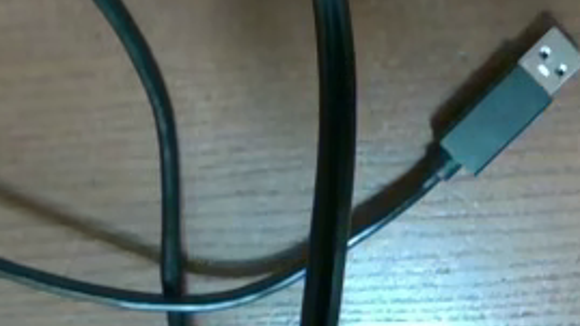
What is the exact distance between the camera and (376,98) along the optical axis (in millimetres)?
179

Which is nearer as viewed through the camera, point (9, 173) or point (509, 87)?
point (509, 87)

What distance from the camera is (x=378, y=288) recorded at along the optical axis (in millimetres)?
187

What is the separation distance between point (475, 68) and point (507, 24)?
0.01 m

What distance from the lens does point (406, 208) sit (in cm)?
18.0

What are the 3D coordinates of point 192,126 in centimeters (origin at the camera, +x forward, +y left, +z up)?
(18.4, 2.5, 1.0)

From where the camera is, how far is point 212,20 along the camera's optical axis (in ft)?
0.59

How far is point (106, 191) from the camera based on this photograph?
0.621ft

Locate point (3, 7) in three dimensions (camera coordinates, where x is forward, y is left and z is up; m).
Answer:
(0.184, 0.075, 0.040)

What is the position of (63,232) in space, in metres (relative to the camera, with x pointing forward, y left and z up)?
(0.192, 0.062, -0.019)

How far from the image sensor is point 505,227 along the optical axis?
0.595 feet

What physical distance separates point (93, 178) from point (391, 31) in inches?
3.44

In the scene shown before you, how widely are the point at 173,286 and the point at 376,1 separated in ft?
0.30

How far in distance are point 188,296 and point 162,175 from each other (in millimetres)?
33

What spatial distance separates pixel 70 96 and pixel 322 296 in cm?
11.8

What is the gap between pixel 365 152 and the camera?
0.595 feet

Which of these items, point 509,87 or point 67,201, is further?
point 67,201

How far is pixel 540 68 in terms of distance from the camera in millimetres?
173

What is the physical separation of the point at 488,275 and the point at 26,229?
0.12 metres

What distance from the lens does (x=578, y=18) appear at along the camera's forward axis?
6.76 inches
